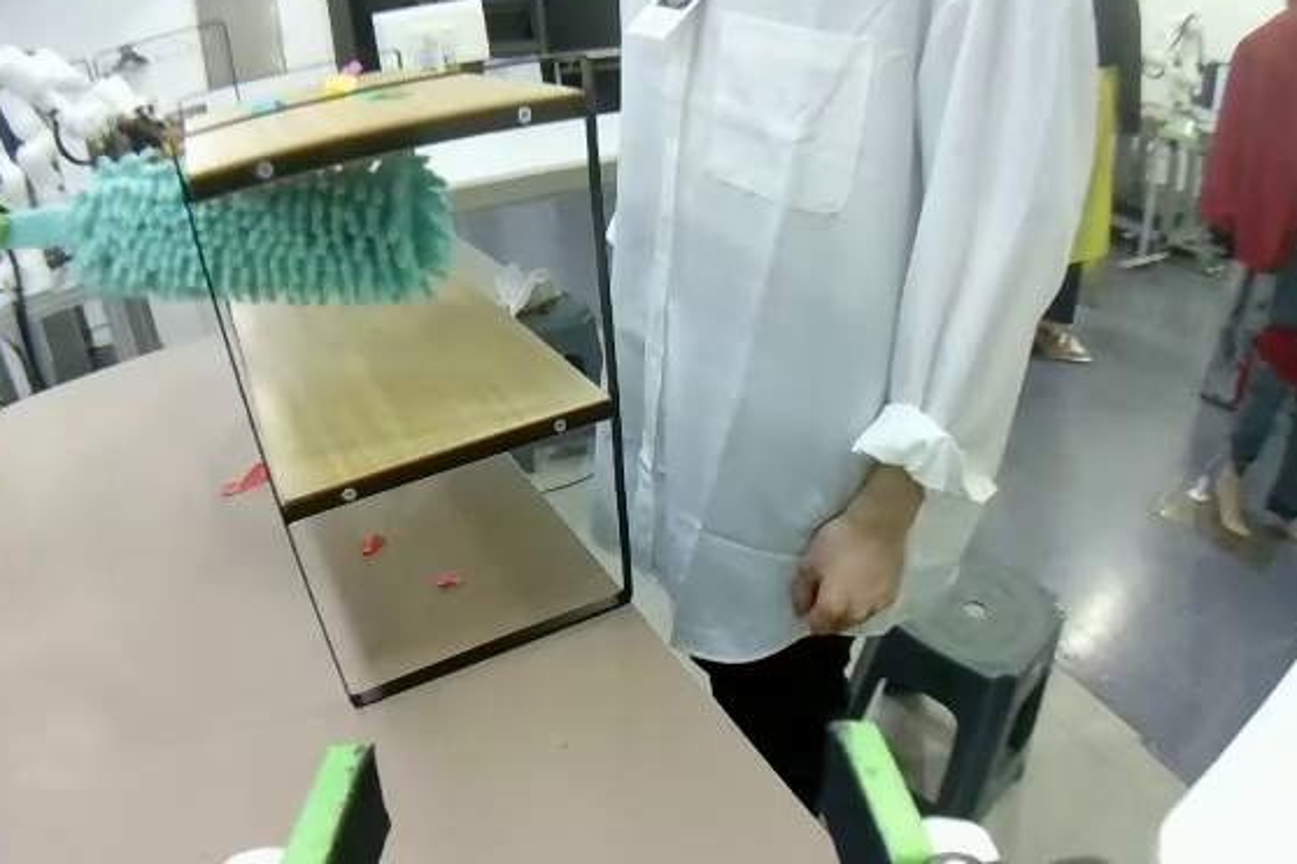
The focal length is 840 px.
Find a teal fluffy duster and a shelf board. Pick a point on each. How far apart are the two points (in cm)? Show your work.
Teal fluffy duster: at (359, 234), depth: about 50.1 cm
Shelf board: at (373, 397), depth: about 52.7 cm
Difference across the image: about 10.2 cm
Depth difference = 52.7 - 50.1 = 2.6 cm
Straight-line distance = sqrt(difference across the image^2 + depth difference^2) = sqrt(10.2^2 + 2.6^2) = 10.5 cm
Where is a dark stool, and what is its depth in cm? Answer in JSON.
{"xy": [979, 653], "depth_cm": 108.1}
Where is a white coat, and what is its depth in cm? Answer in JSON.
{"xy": [860, 136], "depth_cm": 50.3}
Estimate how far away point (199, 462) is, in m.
0.82
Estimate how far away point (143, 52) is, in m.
4.84
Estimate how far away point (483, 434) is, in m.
0.47
